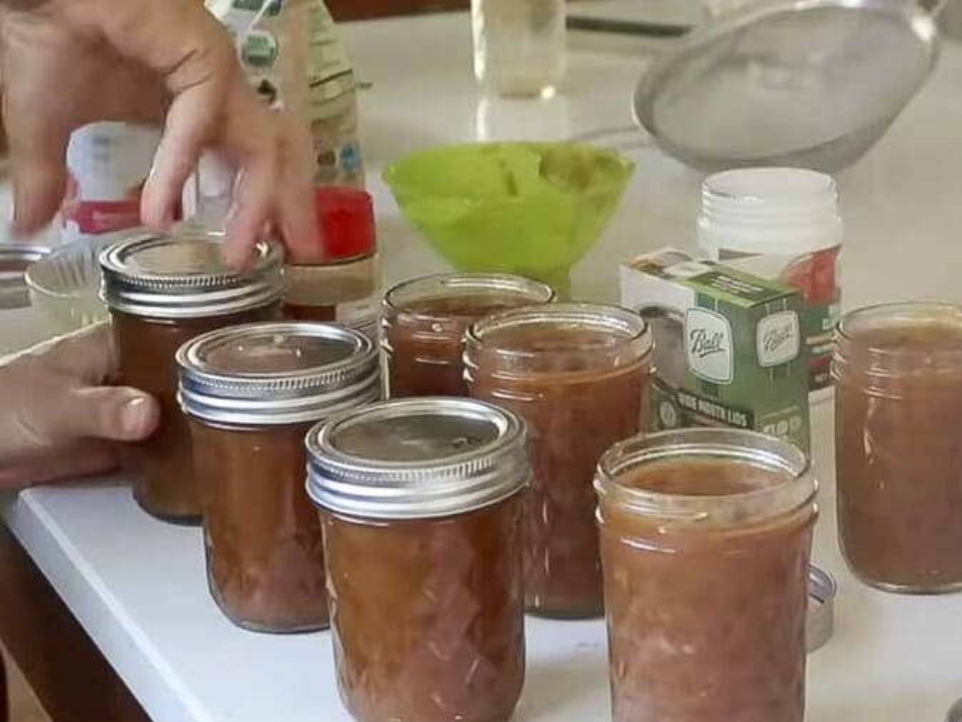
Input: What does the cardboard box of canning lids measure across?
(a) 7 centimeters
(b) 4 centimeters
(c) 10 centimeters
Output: c
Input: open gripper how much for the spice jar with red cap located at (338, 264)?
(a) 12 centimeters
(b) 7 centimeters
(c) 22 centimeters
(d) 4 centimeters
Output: d
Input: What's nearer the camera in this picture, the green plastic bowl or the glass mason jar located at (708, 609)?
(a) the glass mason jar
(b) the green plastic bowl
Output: a
